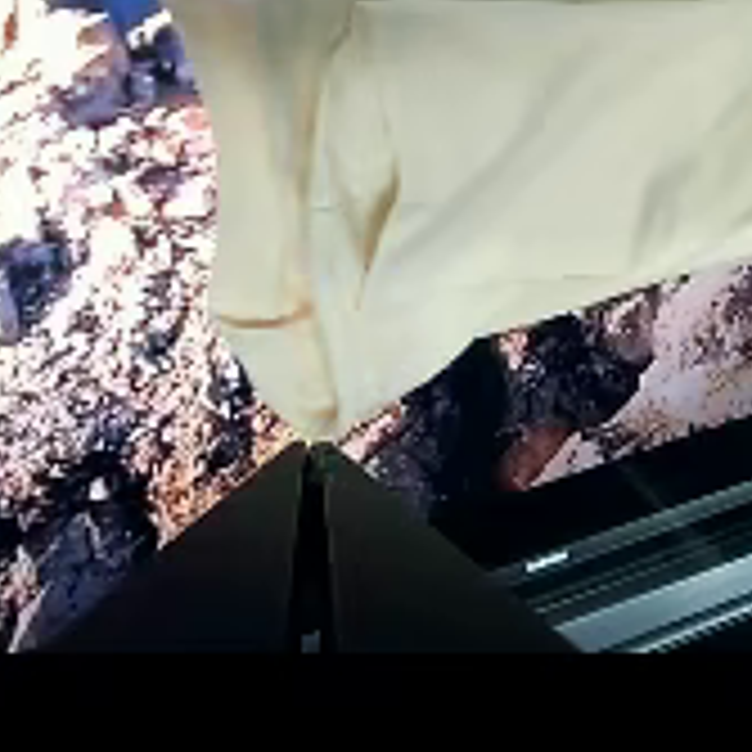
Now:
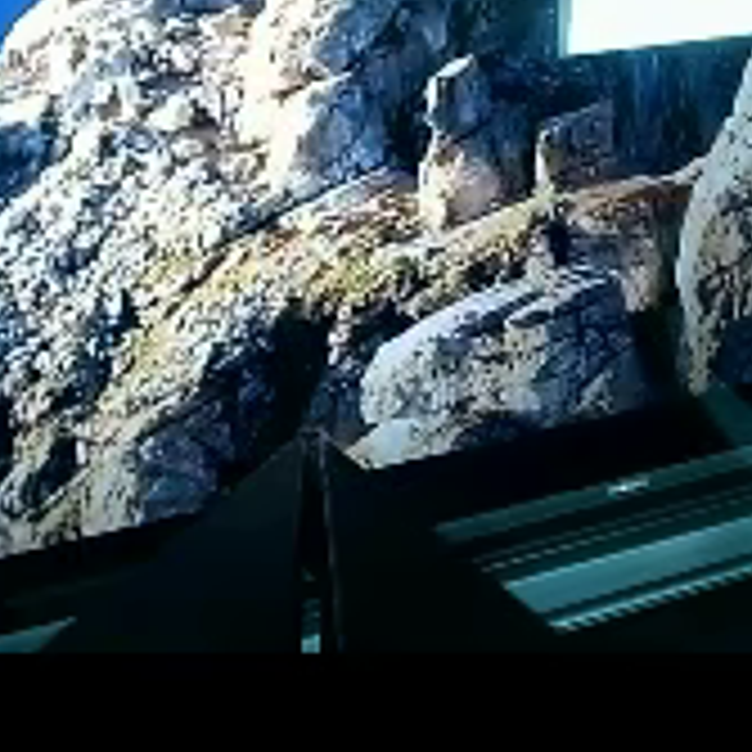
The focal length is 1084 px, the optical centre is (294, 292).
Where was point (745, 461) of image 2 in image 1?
[665, 523]
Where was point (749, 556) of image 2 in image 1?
[681, 619]
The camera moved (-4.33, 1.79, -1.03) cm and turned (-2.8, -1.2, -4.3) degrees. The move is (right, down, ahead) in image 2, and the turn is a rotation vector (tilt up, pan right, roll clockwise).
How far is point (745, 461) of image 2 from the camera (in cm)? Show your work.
Same point in image 1: (665, 523)
Lens distortion: small
Corrected for the turn = (665, 523) rotated by (2.8, 1.2, 4.3) degrees = (670, 497)
Parallax in x = 670 - 745 = -75 px
Pixels from centre = 670 - 294 = 376 px
Depth = (focal length * move right - pixels from centre * move ahead) / parallax = (1084 * (-4.33) - 376 * (-1.03)) / (-75) = (-4693.72 - (-387.28)) / (-75) = -4306.44 / (-75) = 57.4 cm
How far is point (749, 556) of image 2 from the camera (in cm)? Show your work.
Same point in image 1: (681, 619)
Lens distortion: small
Corrected for the turn = (681, 619) rotated by (2.8, 1.2, 4.3) degrees = (678, 593)
Parallax in x = 678 - 749 = -71 px
Pixels from centre = 678 - 294 = 384 px
Depth = (focal length * move right - pixels from centre * move ahead) / parallax = (1084 * (-4.33) - 384 * (-1.03)) / (-71) = (-4693.72 - (-395.52)) / (-71) = -4298.2 / (-71) = 60.5 cm
